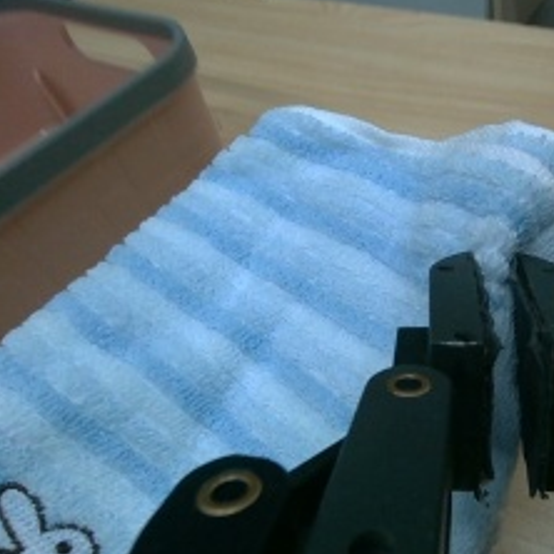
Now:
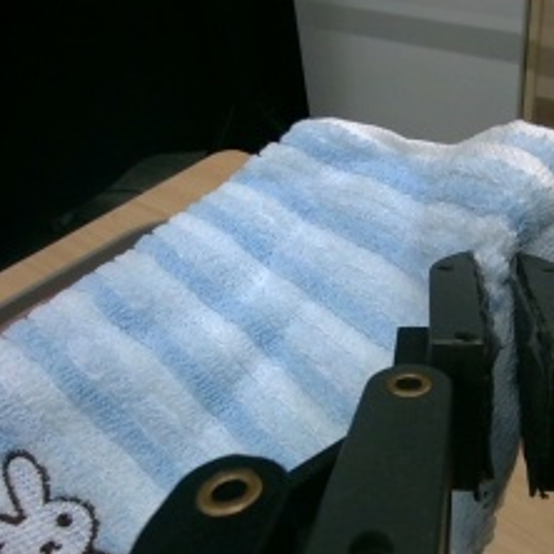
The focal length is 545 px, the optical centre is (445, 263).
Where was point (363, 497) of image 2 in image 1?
on the gripper
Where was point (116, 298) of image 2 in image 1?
moved
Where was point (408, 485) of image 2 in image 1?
on the gripper
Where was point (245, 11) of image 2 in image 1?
out of view
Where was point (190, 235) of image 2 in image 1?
moved
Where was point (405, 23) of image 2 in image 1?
out of view
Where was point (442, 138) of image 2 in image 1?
out of view
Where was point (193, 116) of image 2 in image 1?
hidden
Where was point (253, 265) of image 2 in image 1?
moved
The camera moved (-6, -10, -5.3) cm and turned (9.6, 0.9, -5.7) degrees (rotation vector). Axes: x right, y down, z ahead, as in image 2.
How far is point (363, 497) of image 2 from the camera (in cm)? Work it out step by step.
Same point in image 1: it moves with the camera, so can't triangulate
Depth by eye: about 5.3 cm
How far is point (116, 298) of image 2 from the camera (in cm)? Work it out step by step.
Same point in image 1: it moved, so can't triangulate
Depth by eye: about 13.3 cm
